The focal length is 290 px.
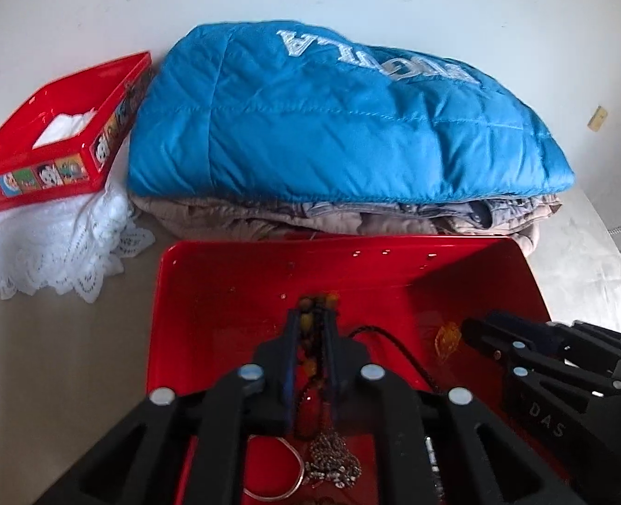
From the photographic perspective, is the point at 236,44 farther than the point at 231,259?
Yes

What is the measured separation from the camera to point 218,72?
18.4 centimetres

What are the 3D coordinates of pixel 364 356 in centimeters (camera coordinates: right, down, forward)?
(1.8, 3.4, 8.7)

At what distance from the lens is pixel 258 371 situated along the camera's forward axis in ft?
0.247

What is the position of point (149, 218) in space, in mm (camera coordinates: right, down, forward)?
(-148, -31, 231)

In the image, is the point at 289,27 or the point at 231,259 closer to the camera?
the point at 231,259

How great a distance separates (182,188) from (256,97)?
0.083 metres

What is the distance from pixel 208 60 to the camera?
7.42 inches

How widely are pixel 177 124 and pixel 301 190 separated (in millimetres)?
101

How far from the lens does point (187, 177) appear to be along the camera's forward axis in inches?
7.01

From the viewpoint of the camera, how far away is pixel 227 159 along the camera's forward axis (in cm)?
17.8

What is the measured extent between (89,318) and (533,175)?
0.418 metres

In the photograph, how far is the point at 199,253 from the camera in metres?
0.153

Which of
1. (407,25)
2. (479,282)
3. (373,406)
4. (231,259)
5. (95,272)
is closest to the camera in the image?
(373,406)

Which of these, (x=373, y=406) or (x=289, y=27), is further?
(x=289, y=27)

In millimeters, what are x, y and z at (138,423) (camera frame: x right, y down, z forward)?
(-41, 41, 50)

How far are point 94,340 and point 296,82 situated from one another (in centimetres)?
25.0

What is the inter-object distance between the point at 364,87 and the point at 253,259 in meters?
0.160

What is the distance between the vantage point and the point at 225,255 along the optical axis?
0.158 metres

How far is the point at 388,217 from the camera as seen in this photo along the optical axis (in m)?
0.232

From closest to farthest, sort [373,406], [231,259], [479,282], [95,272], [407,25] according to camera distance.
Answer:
[373,406], [231,259], [95,272], [479,282], [407,25]

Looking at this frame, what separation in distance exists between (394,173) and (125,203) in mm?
219

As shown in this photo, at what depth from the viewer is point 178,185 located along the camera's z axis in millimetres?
180
